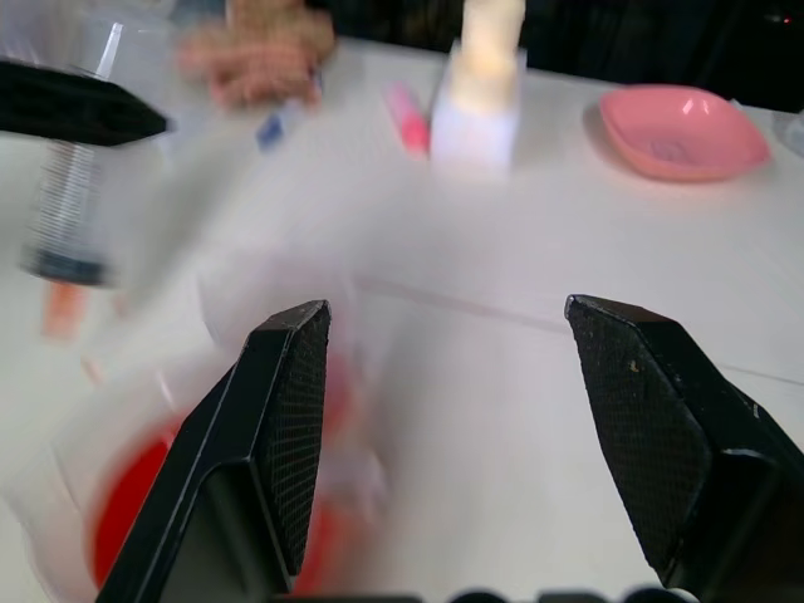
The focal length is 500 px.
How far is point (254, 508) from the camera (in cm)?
6.1
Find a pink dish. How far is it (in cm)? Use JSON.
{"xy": [676, 132], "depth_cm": 52.1}
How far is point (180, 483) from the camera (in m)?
0.057
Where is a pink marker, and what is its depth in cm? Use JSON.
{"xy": [411, 124], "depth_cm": 52.1}
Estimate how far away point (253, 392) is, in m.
0.067
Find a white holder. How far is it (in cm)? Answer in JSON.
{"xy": [472, 143], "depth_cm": 45.0}
